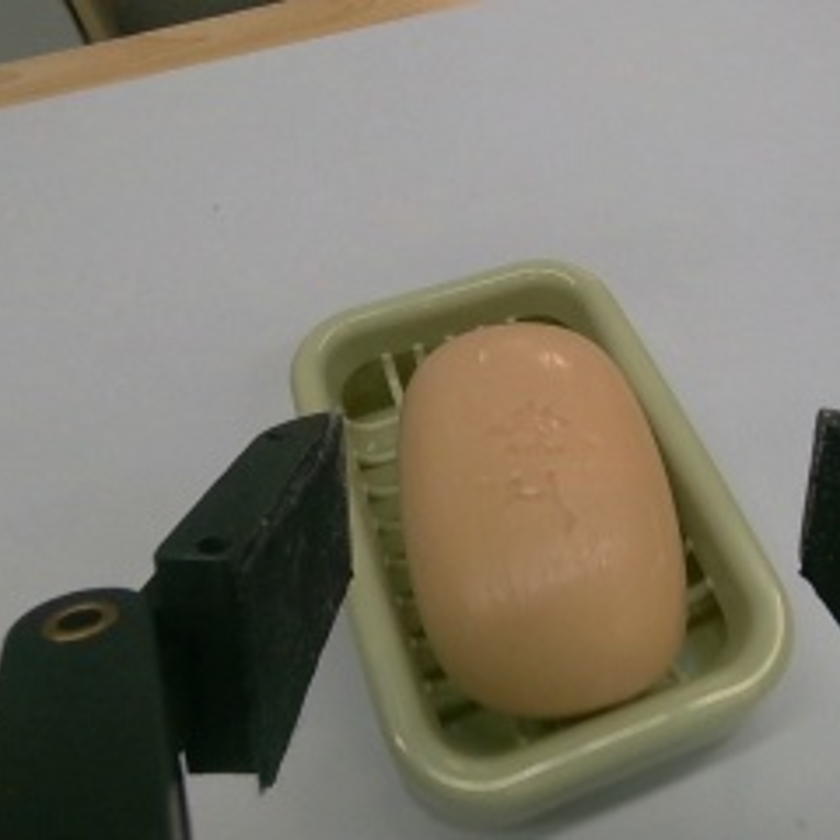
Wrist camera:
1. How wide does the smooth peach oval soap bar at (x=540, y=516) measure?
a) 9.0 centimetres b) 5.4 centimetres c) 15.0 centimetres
b
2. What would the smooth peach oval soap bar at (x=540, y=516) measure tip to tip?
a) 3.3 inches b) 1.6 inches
a
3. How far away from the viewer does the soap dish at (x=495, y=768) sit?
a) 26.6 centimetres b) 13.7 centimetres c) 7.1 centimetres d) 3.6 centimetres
b
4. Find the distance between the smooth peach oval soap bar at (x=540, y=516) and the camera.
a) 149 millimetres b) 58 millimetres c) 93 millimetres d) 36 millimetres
a
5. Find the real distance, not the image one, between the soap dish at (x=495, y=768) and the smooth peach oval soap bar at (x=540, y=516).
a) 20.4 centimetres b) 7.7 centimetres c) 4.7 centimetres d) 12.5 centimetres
c
